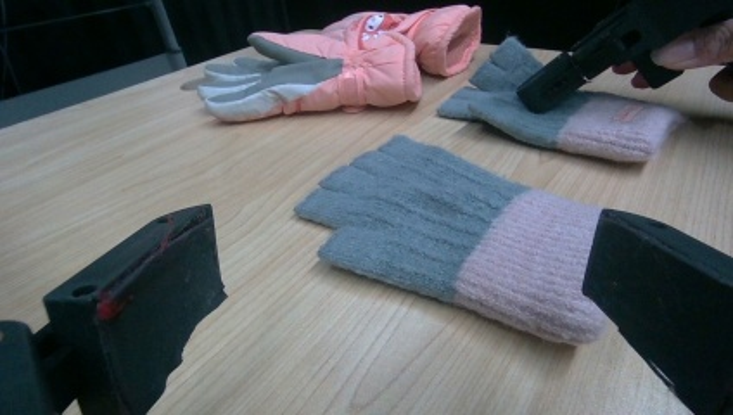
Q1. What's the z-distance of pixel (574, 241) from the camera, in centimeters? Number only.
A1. 15.8

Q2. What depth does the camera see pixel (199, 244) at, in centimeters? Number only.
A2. 8.4

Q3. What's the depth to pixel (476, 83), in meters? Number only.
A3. 0.321

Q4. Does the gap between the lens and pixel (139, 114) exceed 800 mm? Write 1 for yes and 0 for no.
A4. 0

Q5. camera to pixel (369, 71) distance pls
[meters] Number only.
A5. 0.305

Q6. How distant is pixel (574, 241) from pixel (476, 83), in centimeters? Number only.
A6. 20.3

